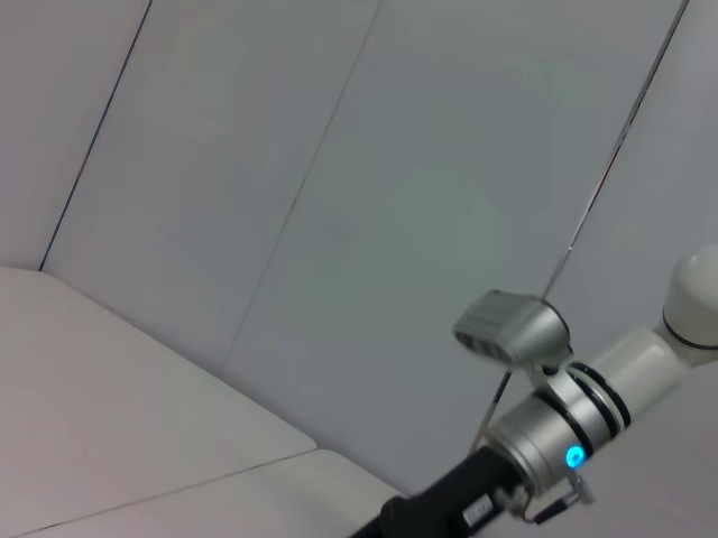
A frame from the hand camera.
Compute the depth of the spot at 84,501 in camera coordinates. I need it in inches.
roughly 21.1 in
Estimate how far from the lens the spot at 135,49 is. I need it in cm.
roughly 106.1 cm
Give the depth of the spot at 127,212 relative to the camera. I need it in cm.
roughly 104.7 cm
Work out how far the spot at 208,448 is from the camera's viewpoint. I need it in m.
roughly 0.723 m
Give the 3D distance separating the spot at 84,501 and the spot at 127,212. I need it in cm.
roughly 59.3 cm
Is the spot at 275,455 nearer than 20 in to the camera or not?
nope
